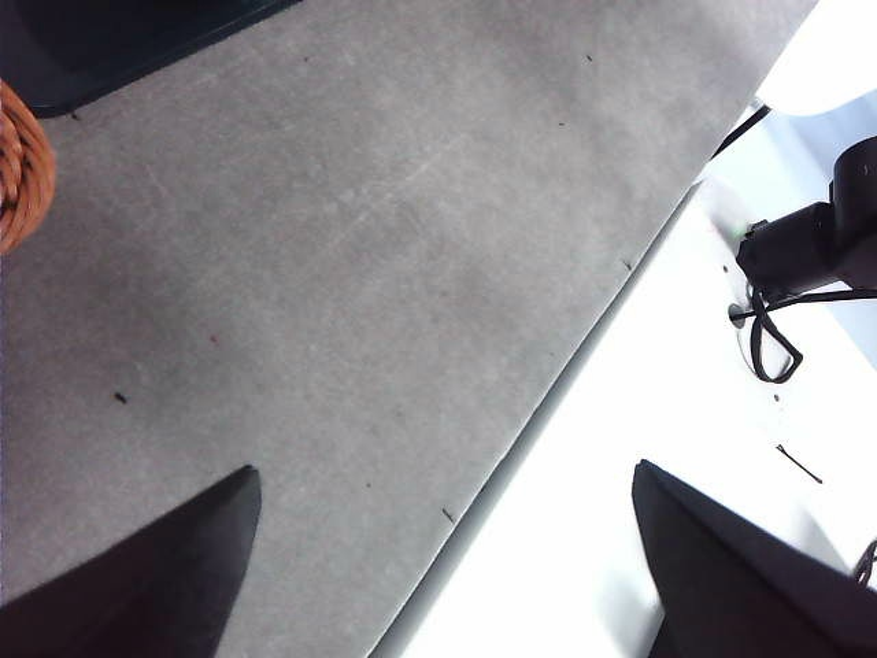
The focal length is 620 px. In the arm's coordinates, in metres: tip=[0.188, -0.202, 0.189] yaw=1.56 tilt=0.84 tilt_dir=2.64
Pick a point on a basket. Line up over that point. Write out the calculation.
Basket: pixel (25, 151)
Going straight down, the gripper lands at: (264, 526)
Gap right in the picture ≈ -0.101 m
Gap up in the picture ≈ 0.107 m
Picture right, in the arm's axes = (cos(yaw), sin(yaw)) = (cos(1.56), sin(1.56)) = (0.011, 1.000)
Picture up, in the arm's axes = (-sin(yaw), cos(yaw)) = (-1.000, 0.011)
Move = gap right * picture right + gap up * picture up = -0.101 * (0.011, 1.000) + 0.107 * (-1.000, 0.011) = (-0.108, -0.100) m
Goal = tip + move = (0.188, -0.202) + (-0.108, -0.100) = (0.080, -0.302) m
Distance to move = sqrt((-0.108)^2 + (-0.100)^2) = 0.147 m
Already lined up (within 0.02 m)? 0.147 >= 0.02, so no
